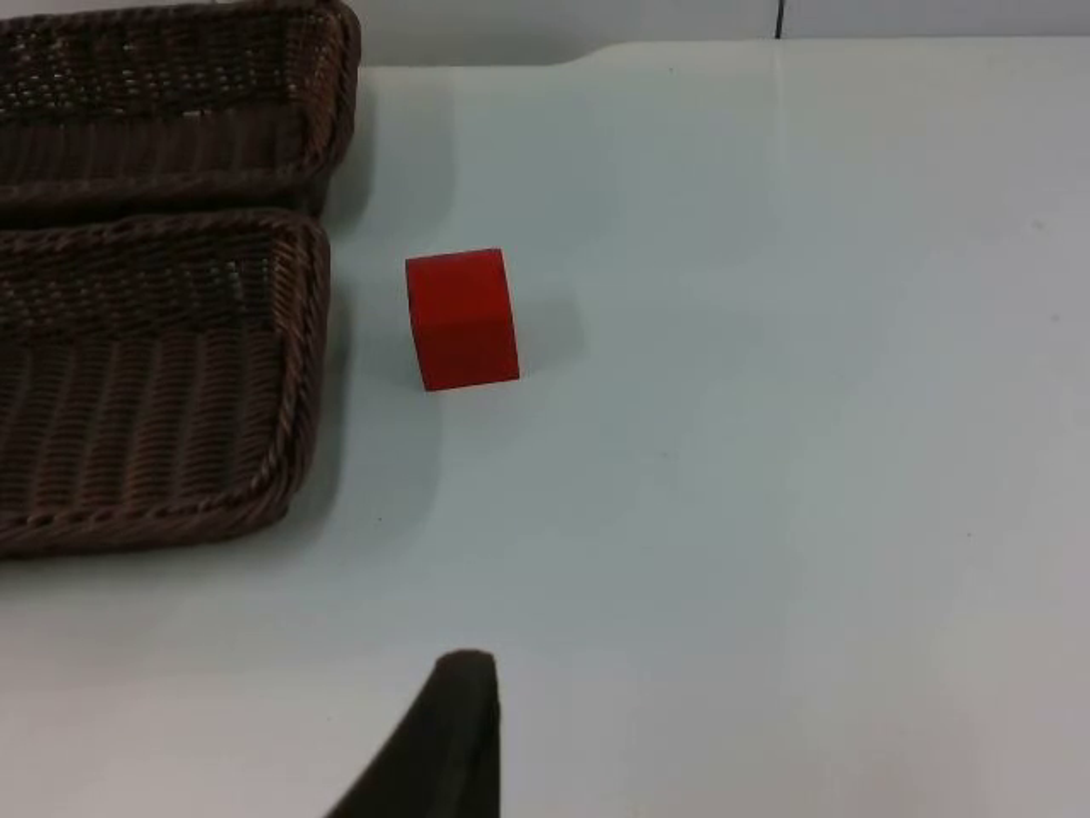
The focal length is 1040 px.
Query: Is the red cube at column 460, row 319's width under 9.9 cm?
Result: Yes.
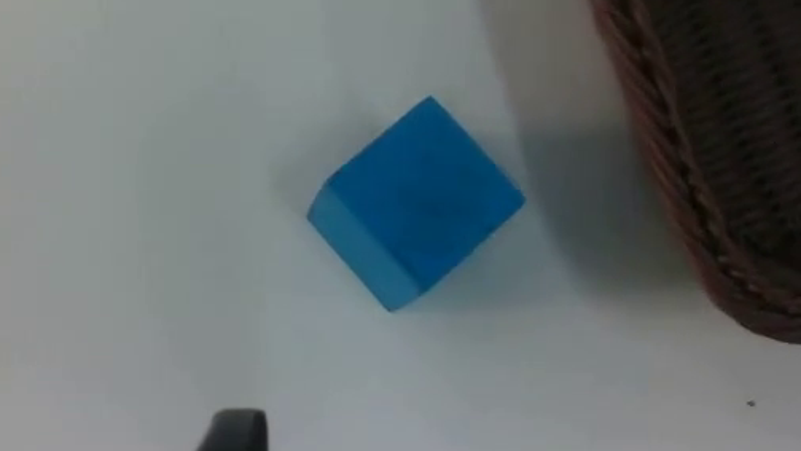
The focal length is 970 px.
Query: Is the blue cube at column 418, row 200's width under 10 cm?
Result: Yes.
